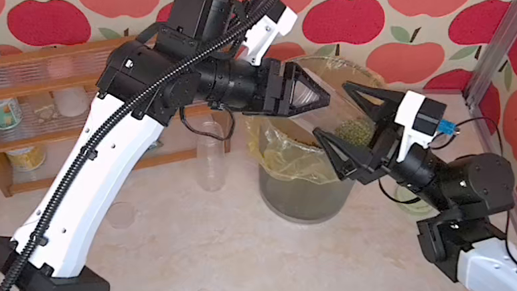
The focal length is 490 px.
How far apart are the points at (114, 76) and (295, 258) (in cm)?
60.8
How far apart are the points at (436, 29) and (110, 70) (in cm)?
91.0
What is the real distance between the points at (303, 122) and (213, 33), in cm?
18.9
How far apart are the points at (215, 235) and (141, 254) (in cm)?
15.1
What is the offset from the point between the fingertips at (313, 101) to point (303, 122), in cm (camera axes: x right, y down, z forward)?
-1.3, 2.7, -0.1
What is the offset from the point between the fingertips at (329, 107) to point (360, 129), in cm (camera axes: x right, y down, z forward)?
4.7, 2.9, 2.0
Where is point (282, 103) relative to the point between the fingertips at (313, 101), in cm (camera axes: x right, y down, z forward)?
-5.1, 0.8, -8.0
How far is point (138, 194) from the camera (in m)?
1.051
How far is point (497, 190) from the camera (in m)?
0.551
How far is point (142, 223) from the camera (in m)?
0.999
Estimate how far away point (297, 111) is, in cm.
58.2
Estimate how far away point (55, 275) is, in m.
0.462
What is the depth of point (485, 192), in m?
0.547
